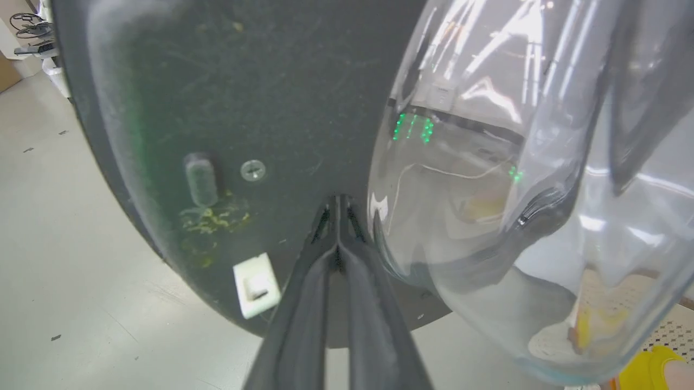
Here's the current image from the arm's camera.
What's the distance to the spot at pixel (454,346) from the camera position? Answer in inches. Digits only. 20.0
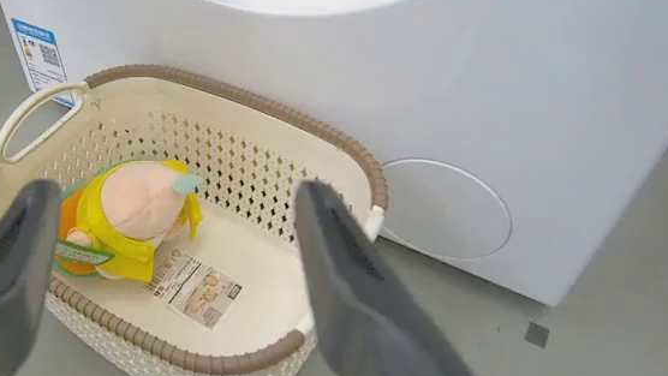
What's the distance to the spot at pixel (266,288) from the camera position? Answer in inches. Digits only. 21.9
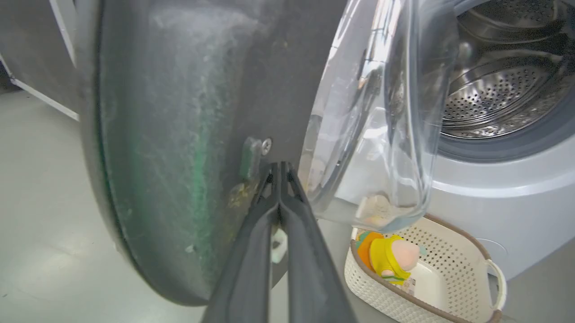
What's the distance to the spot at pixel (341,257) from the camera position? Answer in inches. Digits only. 22.2
